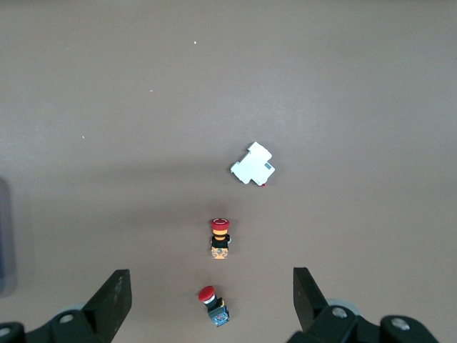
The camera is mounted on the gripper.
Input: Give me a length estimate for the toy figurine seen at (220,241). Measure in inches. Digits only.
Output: 3.3
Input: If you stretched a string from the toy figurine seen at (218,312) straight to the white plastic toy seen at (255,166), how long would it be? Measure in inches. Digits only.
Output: 12.5
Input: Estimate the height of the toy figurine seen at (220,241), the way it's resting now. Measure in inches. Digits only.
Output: 1.1
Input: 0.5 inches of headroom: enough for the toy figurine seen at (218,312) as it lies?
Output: no
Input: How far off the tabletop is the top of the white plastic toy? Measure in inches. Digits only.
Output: 1.3
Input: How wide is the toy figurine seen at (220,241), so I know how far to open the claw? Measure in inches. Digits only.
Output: 1.5
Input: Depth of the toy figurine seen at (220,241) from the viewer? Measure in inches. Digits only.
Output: 22.0
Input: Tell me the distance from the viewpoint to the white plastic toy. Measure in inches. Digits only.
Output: 21.1
